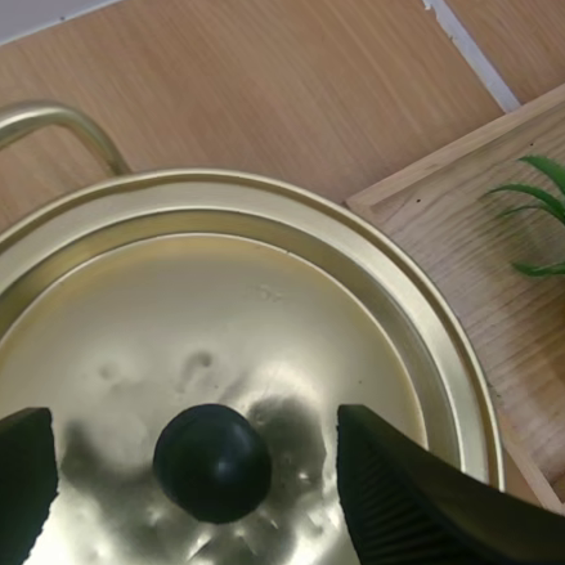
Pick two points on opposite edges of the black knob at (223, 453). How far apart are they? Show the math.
Actual span ≈ 2.6 cm
Edges: (175, 502), (251, 426)
Span in the image = sqrt((251 - 175)^2 + (502 - 426)^2) = 107 px
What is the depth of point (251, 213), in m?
0.156
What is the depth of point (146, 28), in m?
0.249
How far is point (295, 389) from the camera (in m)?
0.146
